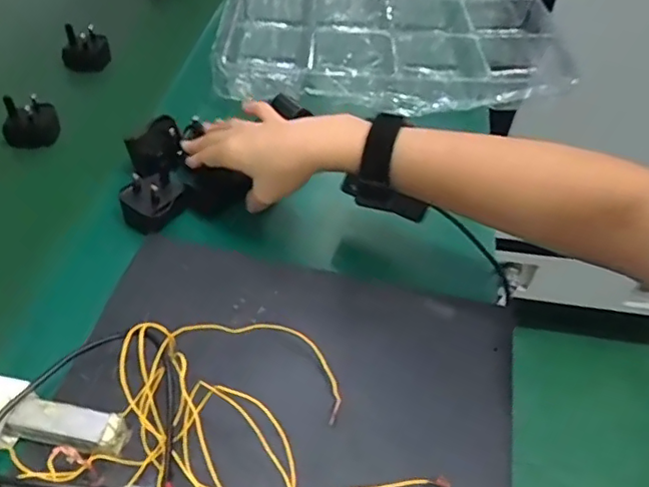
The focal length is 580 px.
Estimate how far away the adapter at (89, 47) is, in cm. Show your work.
Edges: (61, 51), (110, 51)
Real size ~ 5.8 cm
Size in the image = 110 - 61 = 49 px
Depth = focal length * real size / size in the image = 580 * 5.8 / 49 = 68.7 cm
